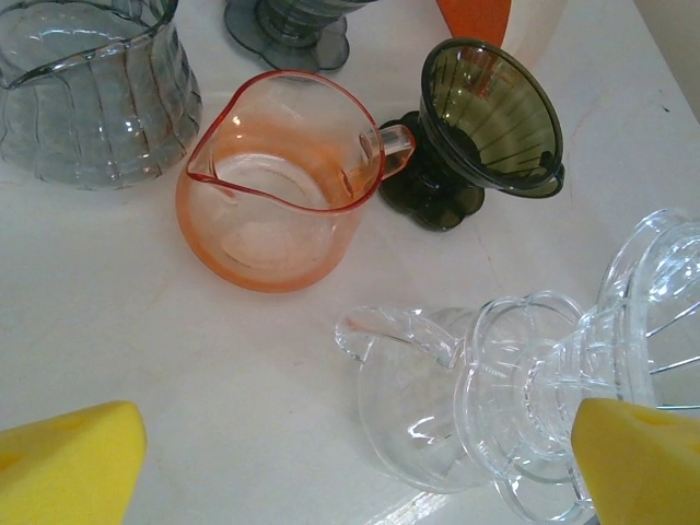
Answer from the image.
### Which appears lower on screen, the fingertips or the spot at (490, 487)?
The spot at (490, 487)

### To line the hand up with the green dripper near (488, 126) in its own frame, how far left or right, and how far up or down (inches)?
Right: 3.8 in, up: 1.1 in

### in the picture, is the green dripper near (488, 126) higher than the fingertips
Yes

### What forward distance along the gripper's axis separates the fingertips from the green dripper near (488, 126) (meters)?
0.250 m

